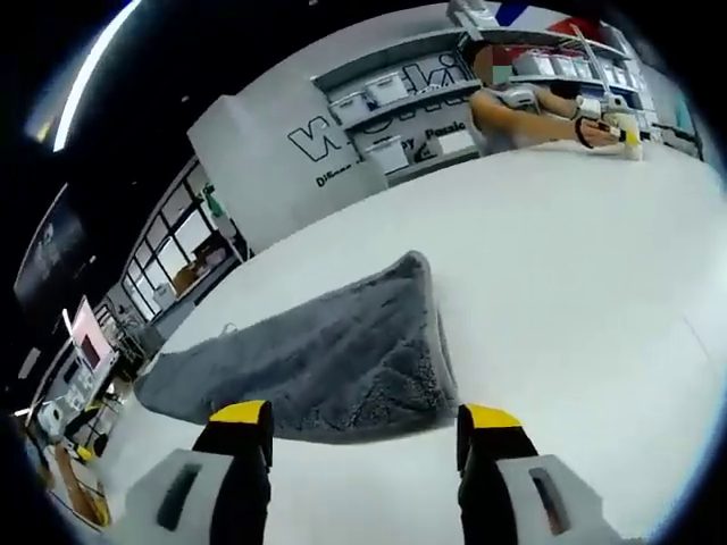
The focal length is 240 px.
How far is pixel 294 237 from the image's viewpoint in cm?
88.3

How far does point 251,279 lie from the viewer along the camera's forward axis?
0.680m

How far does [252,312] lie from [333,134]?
2.662 m

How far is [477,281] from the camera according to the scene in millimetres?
206

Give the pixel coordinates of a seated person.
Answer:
(523, 108)

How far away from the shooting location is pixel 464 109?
6.858 feet

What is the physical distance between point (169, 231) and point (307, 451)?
5.065m

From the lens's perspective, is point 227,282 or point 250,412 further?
point 227,282

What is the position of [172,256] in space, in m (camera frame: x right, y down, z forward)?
(-3.898, -0.691, 3.624)

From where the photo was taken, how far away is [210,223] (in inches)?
131.84

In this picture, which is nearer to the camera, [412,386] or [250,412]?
[250,412]

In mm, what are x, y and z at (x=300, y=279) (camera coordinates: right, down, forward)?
(-123, -19, 441)

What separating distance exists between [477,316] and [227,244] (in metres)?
3.021

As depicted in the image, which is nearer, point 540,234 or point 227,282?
point 540,234

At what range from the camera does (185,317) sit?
1980mm

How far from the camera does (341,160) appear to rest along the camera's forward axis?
8.140 feet

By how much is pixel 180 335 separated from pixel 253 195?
245.4 centimetres

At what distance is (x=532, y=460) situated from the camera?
0.155 ft
